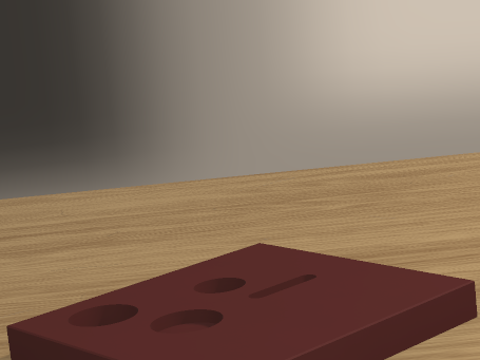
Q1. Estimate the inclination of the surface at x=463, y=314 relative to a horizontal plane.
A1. 90°

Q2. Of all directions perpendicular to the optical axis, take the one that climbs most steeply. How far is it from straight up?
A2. 11°

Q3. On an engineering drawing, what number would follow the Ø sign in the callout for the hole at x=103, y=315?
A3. 1 inch

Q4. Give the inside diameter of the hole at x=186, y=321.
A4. 1 inch

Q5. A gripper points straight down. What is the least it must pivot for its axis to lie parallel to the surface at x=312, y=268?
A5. 90°

